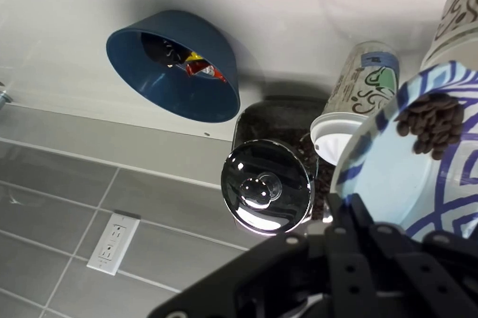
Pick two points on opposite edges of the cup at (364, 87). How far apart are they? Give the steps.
Actual size ≈ 14.1 cm
Edges: (325, 160), (387, 46)
Size in the image = sqrt((387 - 325)^2 + (160 - 46)^2) = 130 px
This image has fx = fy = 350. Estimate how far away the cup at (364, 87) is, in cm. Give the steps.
Depth = focal length * actual size / size in the image = 350 * 14.1 / 130 = 38.0 cm
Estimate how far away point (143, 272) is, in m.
0.64
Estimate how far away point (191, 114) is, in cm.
52.5
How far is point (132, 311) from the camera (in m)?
0.62
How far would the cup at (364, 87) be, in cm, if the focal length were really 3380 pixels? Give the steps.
Depth = focal length * actual size / size in the image = 3380 * 14.1 / 130 = 366.6 cm
